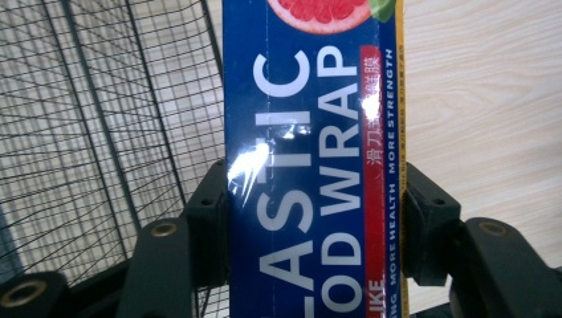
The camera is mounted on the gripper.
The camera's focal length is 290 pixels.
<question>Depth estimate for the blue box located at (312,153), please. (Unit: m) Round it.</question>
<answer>0.08 m</answer>
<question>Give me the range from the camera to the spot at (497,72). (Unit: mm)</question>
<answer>346 mm</answer>
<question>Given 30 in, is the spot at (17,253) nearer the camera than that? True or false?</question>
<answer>true</answer>
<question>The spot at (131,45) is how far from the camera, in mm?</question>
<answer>291 mm</answer>
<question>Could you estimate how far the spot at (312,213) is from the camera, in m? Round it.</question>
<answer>0.08 m</answer>
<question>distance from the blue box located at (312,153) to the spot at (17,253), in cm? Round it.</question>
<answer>37 cm</answer>
